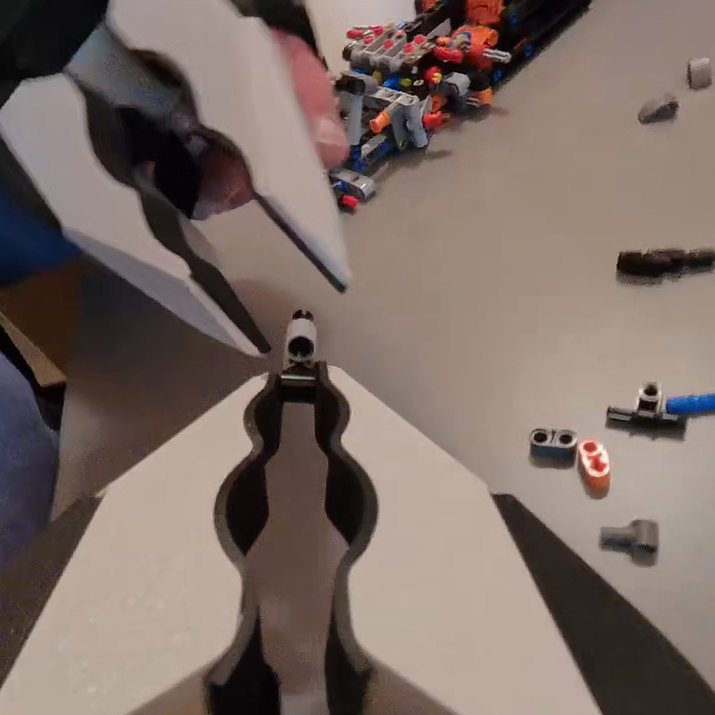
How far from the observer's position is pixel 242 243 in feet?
1.17

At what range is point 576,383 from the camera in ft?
0.79

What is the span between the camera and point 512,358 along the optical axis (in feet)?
0.84

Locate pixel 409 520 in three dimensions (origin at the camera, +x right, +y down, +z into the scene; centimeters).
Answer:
(0.7, 2.4, 8.8)

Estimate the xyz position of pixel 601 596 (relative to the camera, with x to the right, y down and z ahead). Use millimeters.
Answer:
(30, 30, 79)

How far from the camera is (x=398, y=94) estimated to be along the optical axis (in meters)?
0.35

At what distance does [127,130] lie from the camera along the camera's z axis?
0.19 m

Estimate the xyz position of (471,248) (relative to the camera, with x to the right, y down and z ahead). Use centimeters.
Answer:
(4.9, -4.7, 30.1)

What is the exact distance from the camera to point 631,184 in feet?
0.97

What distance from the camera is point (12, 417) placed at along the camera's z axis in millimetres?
275

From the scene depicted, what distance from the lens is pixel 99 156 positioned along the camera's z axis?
6.48 inches

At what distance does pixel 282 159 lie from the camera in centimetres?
15.2
